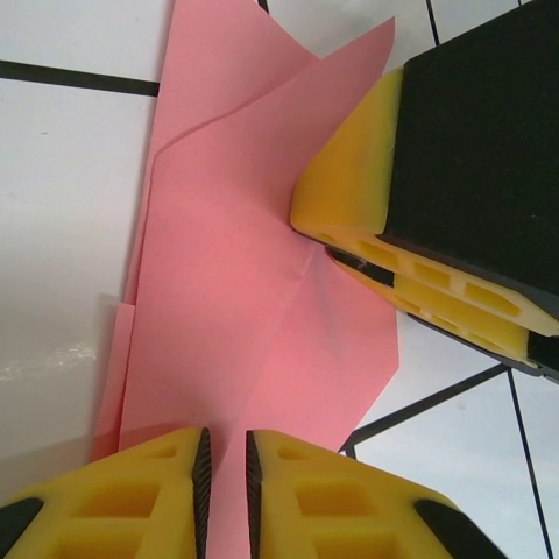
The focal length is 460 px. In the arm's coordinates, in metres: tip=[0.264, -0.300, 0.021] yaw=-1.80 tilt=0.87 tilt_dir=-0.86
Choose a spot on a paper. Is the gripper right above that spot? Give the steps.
Paper: at (253, 334)
Going straight down, the gripper lands at: (192, 442)
Gap right in the picture ≈ 0.018 m
Gap up in the picture ≈ 0.026 m
Picture right, in the arm's axes = (cos(yaw), sin(yaw)) = (cos(-1.80), sin(-1.80)) = (-0.227, -0.974)
Picture up, in the arm's axes = (-sin(yaw), cos(yaw)) = (0.974, -0.227)
Move = gap right * picture right + gap up * picture up = 0.018 * (-0.227, -0.974) + 0.026 * (0.974, -0.227) = (0.021, -0.023) m
New position = tip + move = (0.264, -0.300) + (0.021, -0.023) = (0.285, -0.323) m
Length of the move = sqrt(0.021^2 + (-0.023)^2) = 0.031 m
Lined up (within 0.02 m)? 0.031 >= 0.02, so no
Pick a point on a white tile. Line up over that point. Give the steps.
White tile: at (20, 174)
Going straight down, the gripper lands at: (192, 442)
Gap right in the picture ≈ -0.042 m
Gap up in the picture ≈ 0.055 m
Picture right, in the arm's axes = (cos(yaw), sin(yaw)) = (cos(-1.80), sin(-1.80)) = (-0.227, -0.974)
Picture up, in the arm's axes = (-sin(yaw), cos(yaw)) = (0.974, -0.227)
Move = gap right * picture right + gap up * picture up = -0.042 * (-0.227, -0.974) + 0.055 * (0.974, -0.227) = (0.063, 0.028) m
New position = tip + move = (0.264, -0.300) + (0.063, 0.028) = (0.327, -0.272) m
Length of the move = sqrt(0.063^2 + 0.028^2) = 0.069 m
Lined up already (within 0.02 m)? 0.069 >= 0.02, so no
